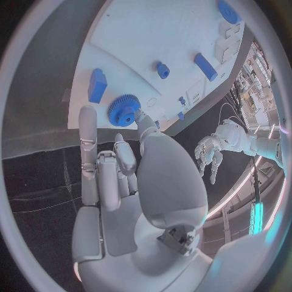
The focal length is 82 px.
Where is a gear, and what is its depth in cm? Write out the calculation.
Pixel: (124, 112)
Endpoints: (116, 126), (130, 94)
Span in the image = √((130 − 116)² + (126 − 94)²) = 35 px
Actual span ≈ 5.3 cm
Depth = focal length × actual span / span in the image = 82 × 5.3 / 35 = 12.4 cm
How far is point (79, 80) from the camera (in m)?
0.06
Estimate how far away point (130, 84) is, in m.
0.10
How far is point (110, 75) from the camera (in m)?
0.08
